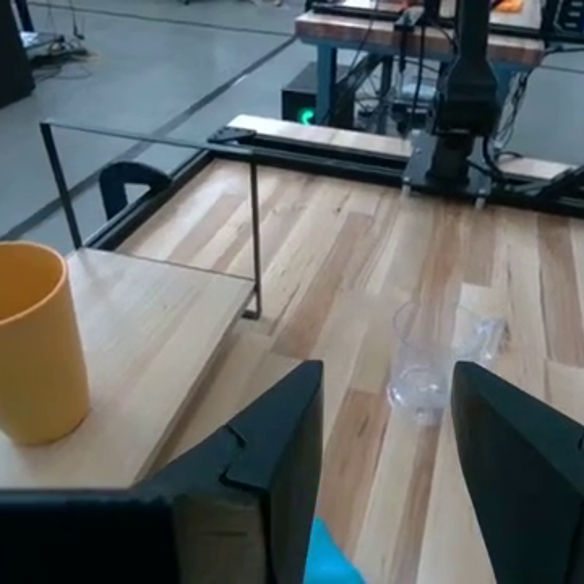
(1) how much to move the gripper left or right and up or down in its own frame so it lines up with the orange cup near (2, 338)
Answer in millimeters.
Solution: 202mm left, then 65mm down
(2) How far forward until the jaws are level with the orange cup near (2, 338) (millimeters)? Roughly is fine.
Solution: 165mm
